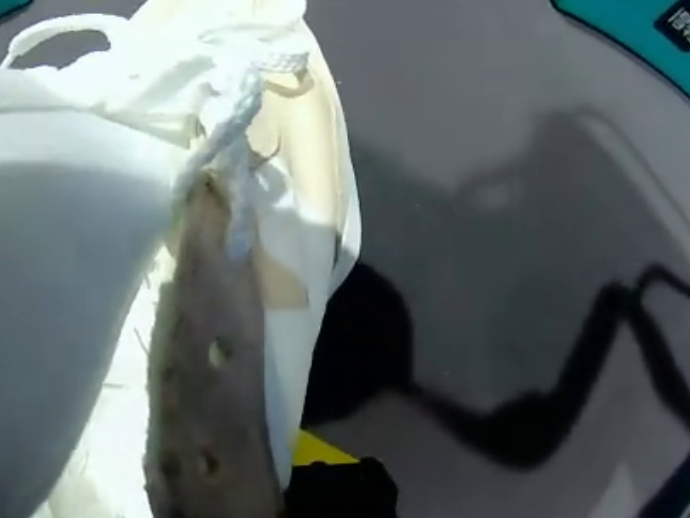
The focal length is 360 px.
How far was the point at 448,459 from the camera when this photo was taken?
15.0cm

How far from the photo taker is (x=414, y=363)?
6.01 inches

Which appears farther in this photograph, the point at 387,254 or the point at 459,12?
the point at 459,12

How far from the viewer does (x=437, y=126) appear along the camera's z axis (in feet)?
0.543

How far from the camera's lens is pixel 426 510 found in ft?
0.479

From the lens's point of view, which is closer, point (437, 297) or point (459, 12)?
point (437, 297)

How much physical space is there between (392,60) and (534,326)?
149mm

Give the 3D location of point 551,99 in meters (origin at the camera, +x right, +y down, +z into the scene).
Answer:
(0.128, -0.096, 0.176)

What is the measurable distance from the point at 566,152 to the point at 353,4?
5.64 inches

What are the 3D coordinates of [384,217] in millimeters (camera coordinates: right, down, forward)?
(17, -18, 158)

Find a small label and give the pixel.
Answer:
[685, 23]

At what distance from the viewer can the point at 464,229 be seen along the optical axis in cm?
16.1

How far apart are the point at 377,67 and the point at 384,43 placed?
1.8cm

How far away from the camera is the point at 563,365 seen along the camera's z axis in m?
0.160

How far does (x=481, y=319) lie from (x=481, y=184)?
6.3cm

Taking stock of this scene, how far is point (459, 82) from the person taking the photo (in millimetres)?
170

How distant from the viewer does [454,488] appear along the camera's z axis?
14.8 centimetres
